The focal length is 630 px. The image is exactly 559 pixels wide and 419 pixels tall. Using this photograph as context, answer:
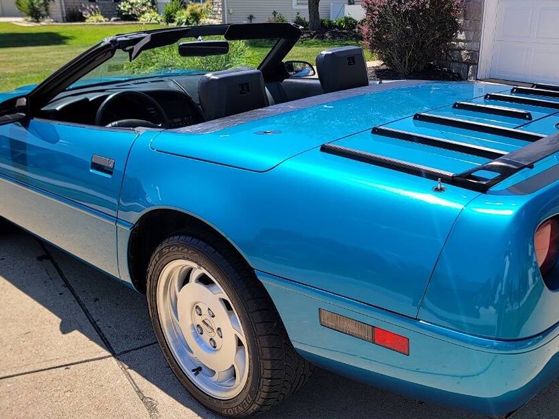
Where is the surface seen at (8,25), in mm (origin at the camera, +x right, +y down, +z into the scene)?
(-13546, -9175, 32936)

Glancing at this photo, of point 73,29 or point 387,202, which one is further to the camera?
point 73,29

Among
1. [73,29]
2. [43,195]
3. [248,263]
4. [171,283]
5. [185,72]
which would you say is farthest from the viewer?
[73,29]

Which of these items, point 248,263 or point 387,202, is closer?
point 387,202

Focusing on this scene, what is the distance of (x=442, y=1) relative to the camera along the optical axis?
32.5 feet

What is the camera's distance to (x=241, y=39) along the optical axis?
3.40 metres

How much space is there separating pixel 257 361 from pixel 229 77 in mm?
1252

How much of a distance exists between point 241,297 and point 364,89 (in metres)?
1.53

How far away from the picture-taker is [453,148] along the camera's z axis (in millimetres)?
2080

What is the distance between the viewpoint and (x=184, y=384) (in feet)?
8.68

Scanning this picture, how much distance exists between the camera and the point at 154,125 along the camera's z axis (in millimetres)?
3050

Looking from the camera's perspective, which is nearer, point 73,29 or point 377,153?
point 377,153

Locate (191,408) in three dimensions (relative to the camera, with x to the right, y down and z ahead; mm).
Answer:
(-366, 831, 2625)

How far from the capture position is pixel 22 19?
3859cm

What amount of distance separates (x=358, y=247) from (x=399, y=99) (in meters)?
1.29

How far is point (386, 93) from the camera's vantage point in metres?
3.06

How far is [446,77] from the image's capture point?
420 inches

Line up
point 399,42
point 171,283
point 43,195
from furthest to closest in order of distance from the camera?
1. point 399,42
2. point 43,195
3. point 171,283

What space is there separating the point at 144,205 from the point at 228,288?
0.53 m

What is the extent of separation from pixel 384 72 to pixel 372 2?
1.17 m

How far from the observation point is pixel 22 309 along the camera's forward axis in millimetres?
3587

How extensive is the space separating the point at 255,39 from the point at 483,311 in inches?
92.7

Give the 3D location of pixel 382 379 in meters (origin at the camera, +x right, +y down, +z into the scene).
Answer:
(0.32, 0.53, 1.94)
